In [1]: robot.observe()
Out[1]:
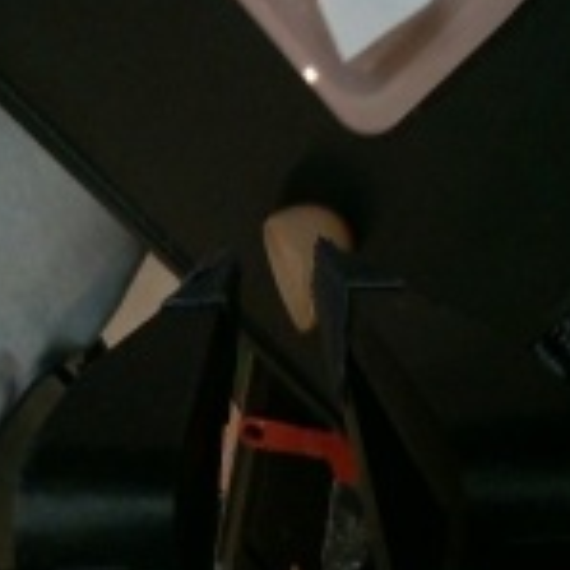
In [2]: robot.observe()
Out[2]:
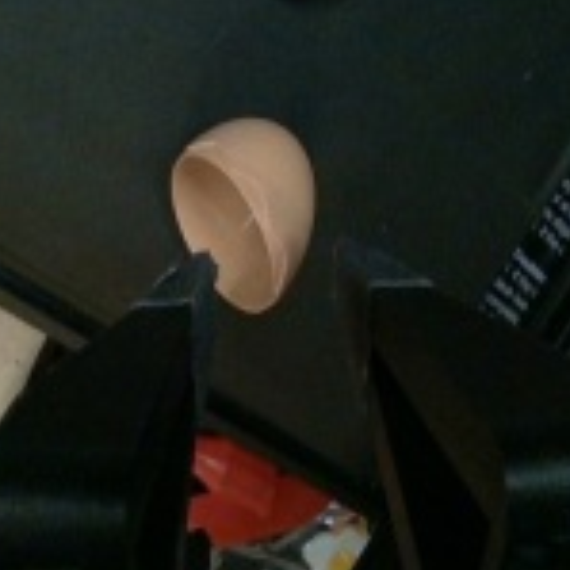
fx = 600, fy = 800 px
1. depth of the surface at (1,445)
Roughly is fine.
The surface at (1,445) sits about 0.08m away.
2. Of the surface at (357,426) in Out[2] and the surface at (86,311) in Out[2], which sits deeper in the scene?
Probably the surface at (357,426) in Out[2].
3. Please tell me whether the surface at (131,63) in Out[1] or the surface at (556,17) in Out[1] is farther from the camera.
The surface at (131,63) in Out[1], by depth.
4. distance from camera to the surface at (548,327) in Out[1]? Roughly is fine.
Roughly 0.29m from the viewpoint.
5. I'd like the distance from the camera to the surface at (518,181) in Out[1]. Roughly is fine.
0.27m from the camera.
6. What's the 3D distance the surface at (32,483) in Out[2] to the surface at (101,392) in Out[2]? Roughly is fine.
approx 0.02m
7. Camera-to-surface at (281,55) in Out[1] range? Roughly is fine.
Its depth is about 0.28m.
